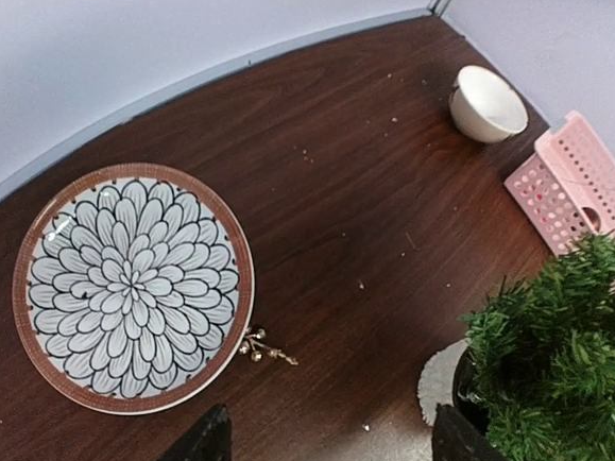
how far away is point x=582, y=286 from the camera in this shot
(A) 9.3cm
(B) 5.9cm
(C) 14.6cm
(C) 14.6cm
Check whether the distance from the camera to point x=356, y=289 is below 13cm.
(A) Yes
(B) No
(B) No
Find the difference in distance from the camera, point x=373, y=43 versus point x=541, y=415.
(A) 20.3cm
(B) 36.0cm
(B) 36.0cm
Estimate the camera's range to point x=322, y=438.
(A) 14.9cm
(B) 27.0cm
(B) 27.0cm
